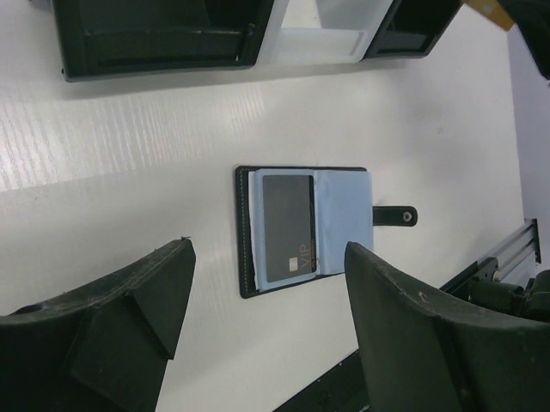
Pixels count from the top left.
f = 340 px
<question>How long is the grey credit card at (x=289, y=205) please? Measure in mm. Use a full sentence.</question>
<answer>The estimate for the length of the grey credit card at (x=289, y=205) is 86 millimeters.</answer>
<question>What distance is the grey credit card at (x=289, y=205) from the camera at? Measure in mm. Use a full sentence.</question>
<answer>The grey credit card at (x=289, y=205) has a depth from the camera of 281 millimeters.</answer>
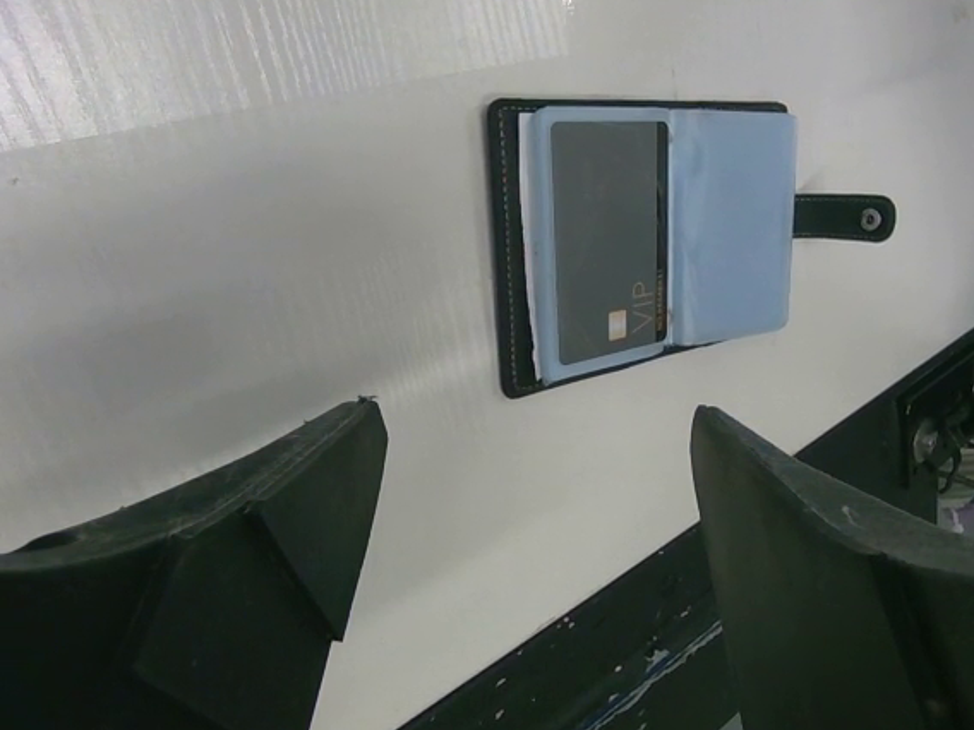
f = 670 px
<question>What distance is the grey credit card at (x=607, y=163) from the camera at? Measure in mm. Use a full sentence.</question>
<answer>The grey credit card at (x=607, y=163) has a depth from the camera of 242 millimeters.</answer>
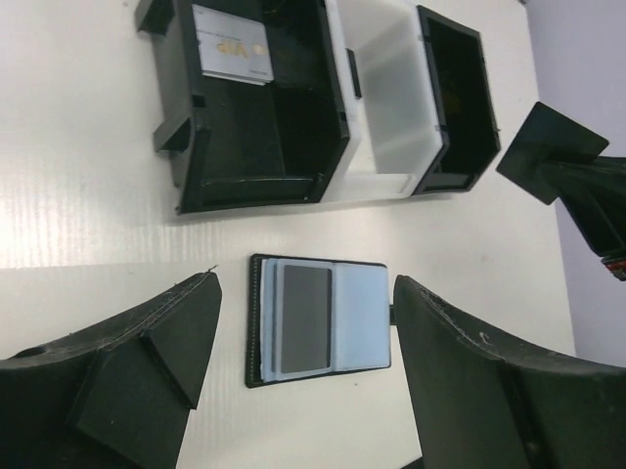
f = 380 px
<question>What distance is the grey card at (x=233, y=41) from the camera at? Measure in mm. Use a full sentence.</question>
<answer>The grey card at (x=233, y=41) has a depth from the camera of 317 millimeters.</answer>
